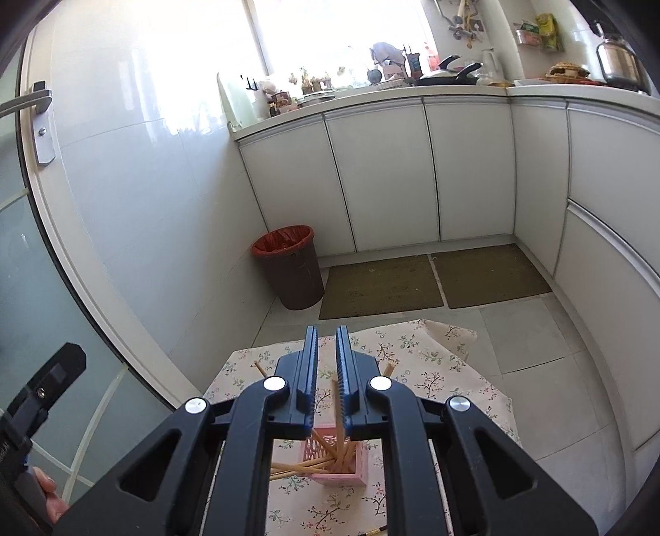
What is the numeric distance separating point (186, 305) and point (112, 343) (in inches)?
13.92

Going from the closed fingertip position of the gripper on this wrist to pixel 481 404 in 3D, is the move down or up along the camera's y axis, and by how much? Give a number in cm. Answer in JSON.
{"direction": "down", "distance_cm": 18.4}

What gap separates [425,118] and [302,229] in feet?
2.29

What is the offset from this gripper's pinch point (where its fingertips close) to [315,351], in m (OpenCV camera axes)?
(-0.005, -0.005, -0.030)

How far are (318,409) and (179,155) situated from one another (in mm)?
806

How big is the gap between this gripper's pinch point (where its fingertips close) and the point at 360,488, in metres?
0.32

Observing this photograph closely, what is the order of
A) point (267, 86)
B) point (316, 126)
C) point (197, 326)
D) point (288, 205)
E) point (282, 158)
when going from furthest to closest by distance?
point (267, 86) → point (288, 205) → point (282, 158) → point (316, 126) → point (197, 326)

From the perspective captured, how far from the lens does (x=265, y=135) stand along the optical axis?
94.6 centimetres

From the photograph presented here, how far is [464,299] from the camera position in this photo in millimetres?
875

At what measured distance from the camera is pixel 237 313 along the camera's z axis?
2.991 feet

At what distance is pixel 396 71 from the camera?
1.04 metres

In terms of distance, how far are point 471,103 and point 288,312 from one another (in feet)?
3.89

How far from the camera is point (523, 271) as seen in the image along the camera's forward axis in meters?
0.87

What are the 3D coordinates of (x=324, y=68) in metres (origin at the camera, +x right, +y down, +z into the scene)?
(-0.006, -1.258, 1.199)

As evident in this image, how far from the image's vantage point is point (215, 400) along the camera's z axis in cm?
46.6

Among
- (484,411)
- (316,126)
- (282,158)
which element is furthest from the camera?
(282,158)

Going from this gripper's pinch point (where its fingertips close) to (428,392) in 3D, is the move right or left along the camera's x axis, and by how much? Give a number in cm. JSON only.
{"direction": "right", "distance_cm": 17.7}

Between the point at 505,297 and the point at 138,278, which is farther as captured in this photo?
the point at 505,297

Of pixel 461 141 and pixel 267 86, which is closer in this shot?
pixel 461 141

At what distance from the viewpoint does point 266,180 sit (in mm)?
1067

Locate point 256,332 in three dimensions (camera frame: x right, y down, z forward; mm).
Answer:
(-289, 252, 1011)

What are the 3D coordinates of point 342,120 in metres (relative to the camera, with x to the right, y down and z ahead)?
(0.066, -0.597, 0.870)

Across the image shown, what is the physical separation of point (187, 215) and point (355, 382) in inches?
31.15

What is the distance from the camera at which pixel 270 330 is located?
3.371 ft

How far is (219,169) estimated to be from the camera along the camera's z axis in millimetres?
863

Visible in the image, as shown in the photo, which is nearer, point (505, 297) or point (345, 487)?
point (345, 487)

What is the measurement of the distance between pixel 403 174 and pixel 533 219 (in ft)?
1.97
